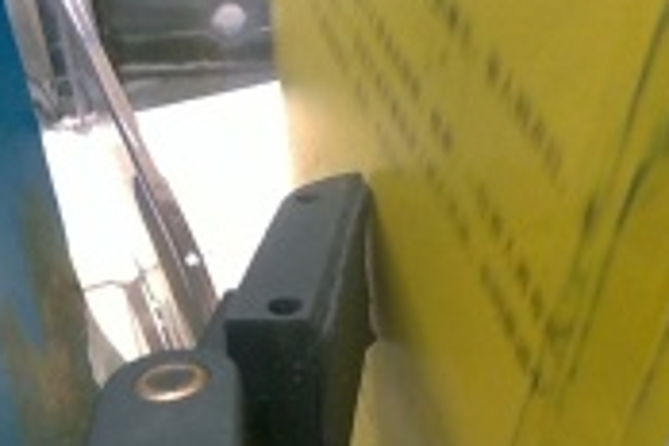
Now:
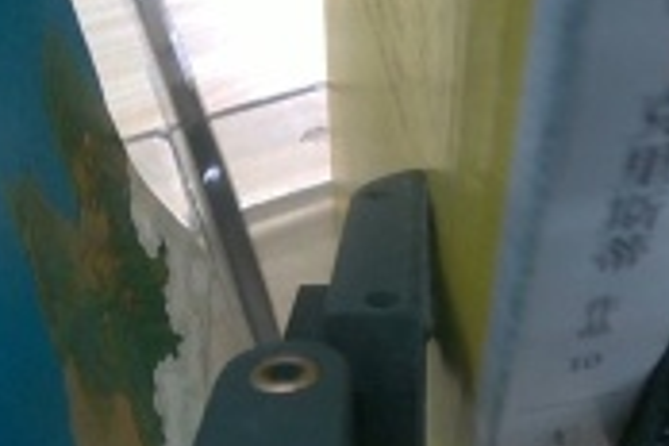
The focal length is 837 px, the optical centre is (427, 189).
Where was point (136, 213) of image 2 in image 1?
[92, 353]
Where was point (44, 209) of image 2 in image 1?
[19, 335]
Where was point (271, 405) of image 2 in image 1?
on the gripper
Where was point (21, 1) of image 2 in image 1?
[8, 160]
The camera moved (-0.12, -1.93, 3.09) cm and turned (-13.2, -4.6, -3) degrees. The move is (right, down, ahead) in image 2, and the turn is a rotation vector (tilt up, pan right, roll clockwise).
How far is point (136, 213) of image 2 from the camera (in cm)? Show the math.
In image 1: (92, 353)
Lens distortion: small
Without the rotation = (92, 353) rotated by (13.2, 4.6, 3) degrees = (170, 141)
Shift in y = 141 − 213 = -72 px
Pixels from centre = 141 − 189 = -48 px
Depth = (focal length × move down − pixels from centre × move ahead) / shift = (837 × (-1.93) − (-48) × 3.09) / (-72) = (-1615.41 − (-148.32)) / (-72) = -1467.09 / (-72) = 20.4 cm
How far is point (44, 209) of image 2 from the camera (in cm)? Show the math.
In image 1: (19, 335)
Lens distortion: small
Without the rotation = (19, 335) rotated by (13.2, 4.6, 3) degrees = (101, 120)
Shift in y = 120 − 209 = -89 px
Pixels from centre = 120 − 189 = -69 px
Depth = (focal length × move down − pixels from centre × move ahead) / shift = (837 × (-1.93) − (-69) × 3.09) / (-89) = (-1615.41 − (-213.21)) / (-89) = -1402.2 / (-89) = 15.8 cm
